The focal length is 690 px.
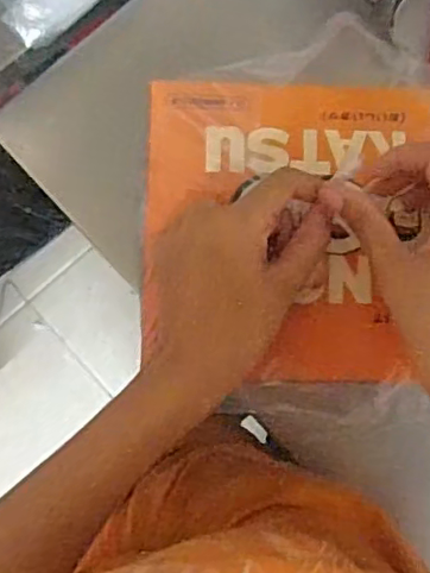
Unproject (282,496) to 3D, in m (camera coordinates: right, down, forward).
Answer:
(0.044, 0.131, 0.446)

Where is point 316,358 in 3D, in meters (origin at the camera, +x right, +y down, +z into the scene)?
(0.059, 0.040, 0.393)

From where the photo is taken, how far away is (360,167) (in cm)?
38.8

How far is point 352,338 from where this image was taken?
391mm

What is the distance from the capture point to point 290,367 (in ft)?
1.29

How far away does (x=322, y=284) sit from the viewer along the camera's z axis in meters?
0.39

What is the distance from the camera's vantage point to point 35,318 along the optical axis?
4.427ft

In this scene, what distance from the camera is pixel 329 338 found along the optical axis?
0.39m

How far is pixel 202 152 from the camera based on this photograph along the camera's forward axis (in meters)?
0.40

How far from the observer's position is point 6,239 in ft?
4.06

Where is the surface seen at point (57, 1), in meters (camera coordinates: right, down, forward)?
(-0.132, -0.242, 0.580)

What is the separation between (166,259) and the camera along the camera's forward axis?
36.3 centimetres
